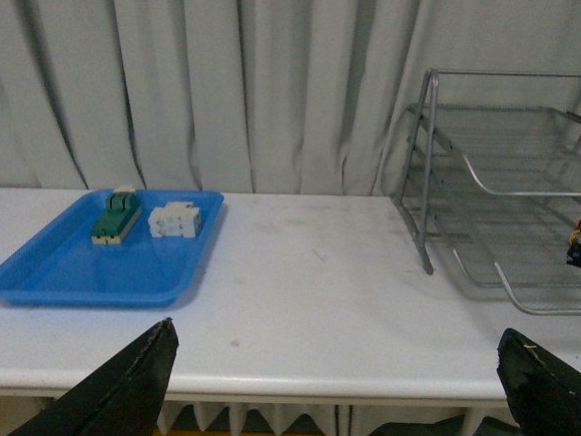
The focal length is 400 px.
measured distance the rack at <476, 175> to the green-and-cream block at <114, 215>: 55 cm
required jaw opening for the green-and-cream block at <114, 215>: 6 cm
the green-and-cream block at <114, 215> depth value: 66 cm
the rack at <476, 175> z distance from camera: 46 cm
